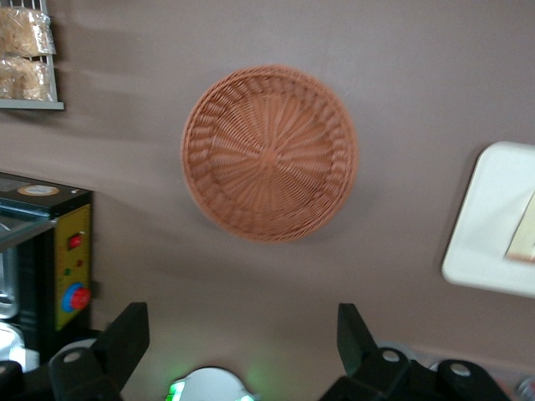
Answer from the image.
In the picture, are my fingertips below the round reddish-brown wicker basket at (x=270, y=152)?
Yes.
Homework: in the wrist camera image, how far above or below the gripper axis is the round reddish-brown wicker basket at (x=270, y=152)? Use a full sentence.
The gripper-frame vertical offset from the gripper line to the round reddish-brown wicker basket comes out to 7.5 cm up.
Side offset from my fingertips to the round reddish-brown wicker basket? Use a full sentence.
In the left-right direction, the round reddish-brown wicker basket is displaced from the claw by 1.6 cm to the right.
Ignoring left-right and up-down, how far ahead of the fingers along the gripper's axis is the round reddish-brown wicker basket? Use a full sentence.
The remaining forward travel before the fingers are even with the round reddish-brown wicker basket is 42.8 cm.
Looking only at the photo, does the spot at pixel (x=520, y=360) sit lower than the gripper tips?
Yes.
